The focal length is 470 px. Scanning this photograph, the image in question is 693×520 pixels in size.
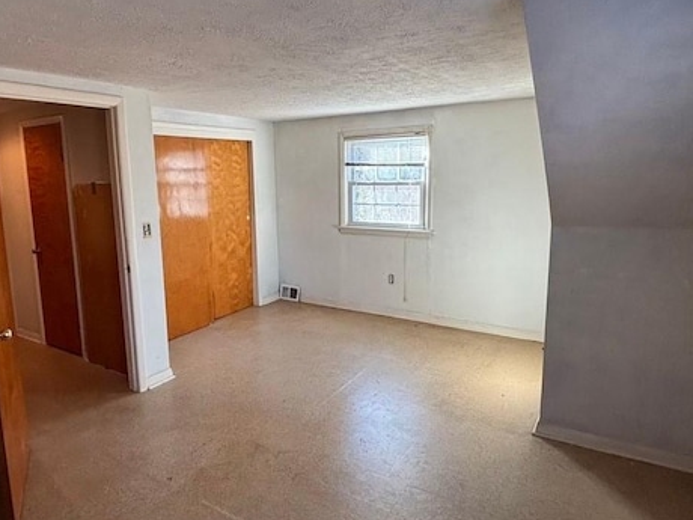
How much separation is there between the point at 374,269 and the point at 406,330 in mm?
793

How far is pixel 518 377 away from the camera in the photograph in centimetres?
371

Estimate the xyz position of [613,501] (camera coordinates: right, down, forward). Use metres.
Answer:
(1.24, 1.13, 2.37)

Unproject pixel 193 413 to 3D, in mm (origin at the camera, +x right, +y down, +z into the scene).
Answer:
(-1017, 1013, 3083)

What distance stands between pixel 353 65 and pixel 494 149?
2160 mm

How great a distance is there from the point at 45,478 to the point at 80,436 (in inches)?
16.3

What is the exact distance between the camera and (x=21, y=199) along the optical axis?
4.01 m

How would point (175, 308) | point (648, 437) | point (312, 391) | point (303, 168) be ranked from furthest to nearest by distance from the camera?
1. point (303, 168)
2. point (175, 308)
3. point (312, 391)
4. point (648, 437)

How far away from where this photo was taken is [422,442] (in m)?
2.82

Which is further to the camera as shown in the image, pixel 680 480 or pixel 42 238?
pixel 42 238

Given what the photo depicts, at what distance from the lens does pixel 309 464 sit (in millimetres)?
2572

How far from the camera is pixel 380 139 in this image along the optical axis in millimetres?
4869

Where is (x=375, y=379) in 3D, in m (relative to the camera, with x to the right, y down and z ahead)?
(0.21, 0.90, 3.66)

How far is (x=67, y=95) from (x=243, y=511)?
249cm

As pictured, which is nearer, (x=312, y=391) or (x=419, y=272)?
(x=312, y=391)

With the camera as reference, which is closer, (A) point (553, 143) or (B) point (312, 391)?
(A) point (553, 143)

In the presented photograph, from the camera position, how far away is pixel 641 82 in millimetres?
1821

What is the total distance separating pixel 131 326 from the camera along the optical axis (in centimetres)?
329

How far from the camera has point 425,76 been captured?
9.73 feet

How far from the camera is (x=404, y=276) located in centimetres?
500

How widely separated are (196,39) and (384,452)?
2.32 m

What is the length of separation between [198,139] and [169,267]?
4.21ft

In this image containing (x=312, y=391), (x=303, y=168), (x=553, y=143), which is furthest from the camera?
(x=303, y=168)
